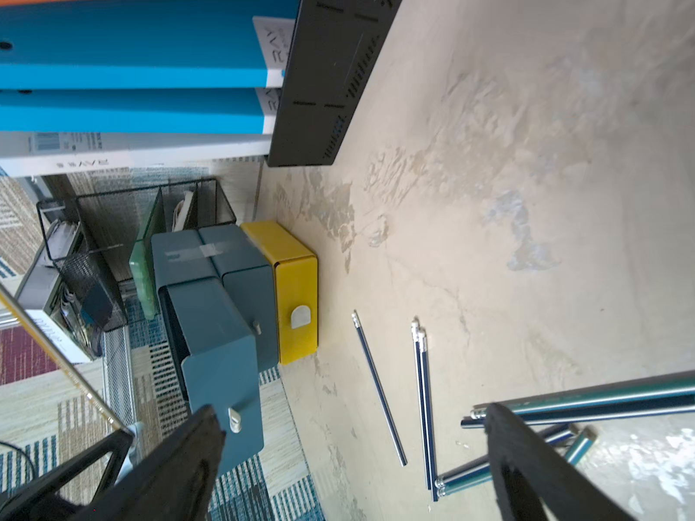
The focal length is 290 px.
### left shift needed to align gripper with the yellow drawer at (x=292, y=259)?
yep

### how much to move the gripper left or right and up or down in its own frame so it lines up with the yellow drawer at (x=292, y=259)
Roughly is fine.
Go 4 inches to the left and 5 inches down.

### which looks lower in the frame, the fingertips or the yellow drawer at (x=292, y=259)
The fingertips are lower in the frame.

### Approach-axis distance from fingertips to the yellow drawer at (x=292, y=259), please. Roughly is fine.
About 14 inches, forward only.

